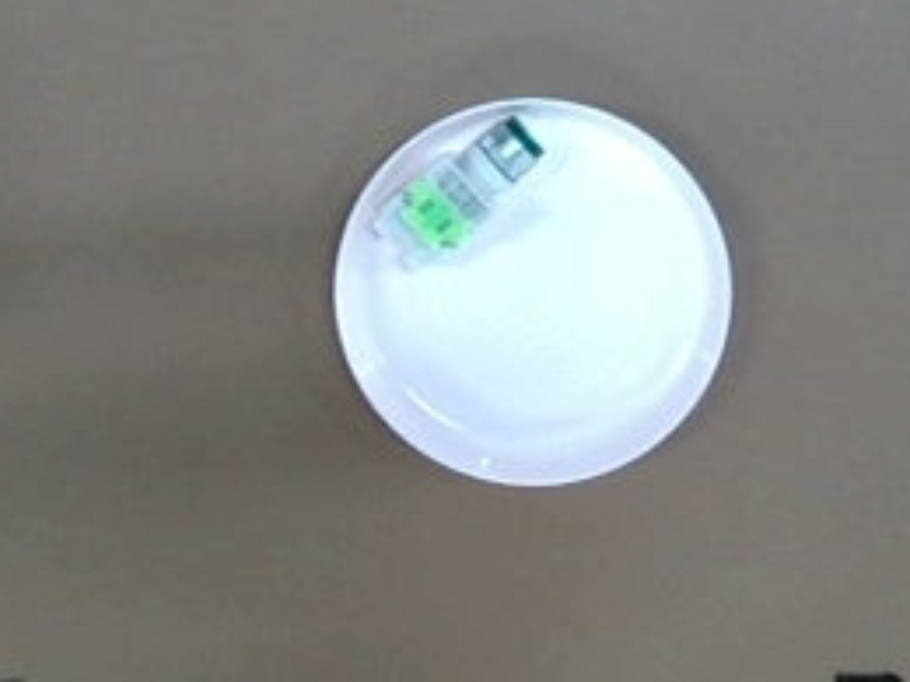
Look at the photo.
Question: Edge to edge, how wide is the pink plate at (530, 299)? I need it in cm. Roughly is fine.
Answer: 19 cm

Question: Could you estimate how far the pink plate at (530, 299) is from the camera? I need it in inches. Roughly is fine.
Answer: 26 in

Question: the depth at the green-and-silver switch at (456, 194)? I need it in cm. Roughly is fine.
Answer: 62 cm

